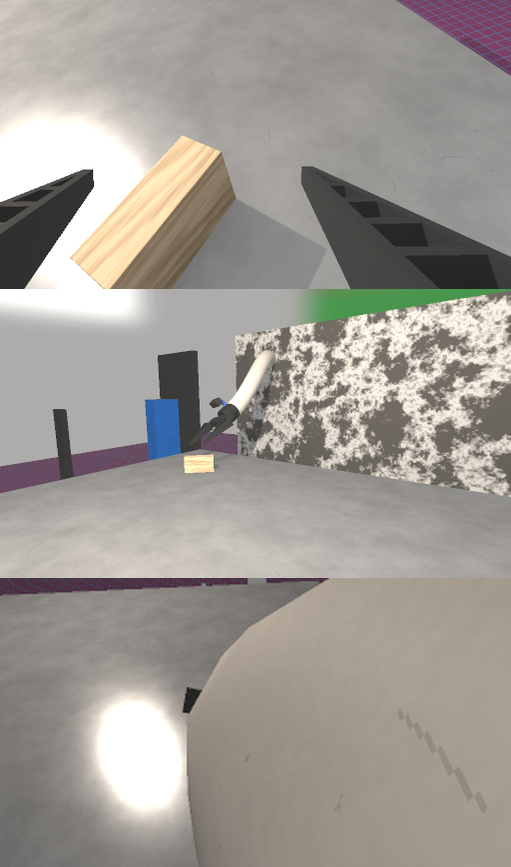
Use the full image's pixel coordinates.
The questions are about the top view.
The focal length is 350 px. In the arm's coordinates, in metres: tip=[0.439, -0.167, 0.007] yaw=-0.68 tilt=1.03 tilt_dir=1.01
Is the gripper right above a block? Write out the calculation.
Block: at (159, 227)
Where the gripper would land if it went straight down: (232, 261)
Error right in the picture ~ -0.028 m
Error up in the picture ~ -0.002 m
Picture right, in the arm's axes = (cos(yaw), sin(yaw)) = (cos(-0.68), sin(-0.68)) = (0.778, -0.629)
Picture up, in the arm's axes = (-sin(yaw), cos(yaw)) = (0.629, 0.778)
Move = error right * picture right + error up * picture up = -0.028 * (0.778, -0.629) + (-0.002) * (0.629, 0.778) = (-0.023, 0.016) m
Goal = tip + move = (0.439, -0.167) + (-0.023, 0.016) = (0.416, -0.151) m
Length of the move = sqrt((-0.023)**2 + 0.016**2) = 0.028 m
Lined up (within 0.02 m)? 0.028 >= 0.02, so no
